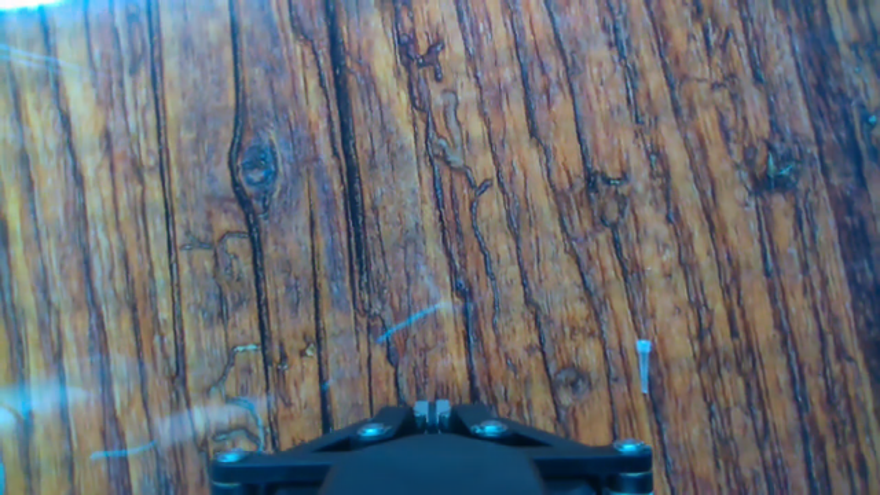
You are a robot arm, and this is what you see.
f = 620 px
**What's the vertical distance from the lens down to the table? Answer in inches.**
11.9

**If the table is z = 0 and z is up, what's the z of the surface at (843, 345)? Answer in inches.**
0.0

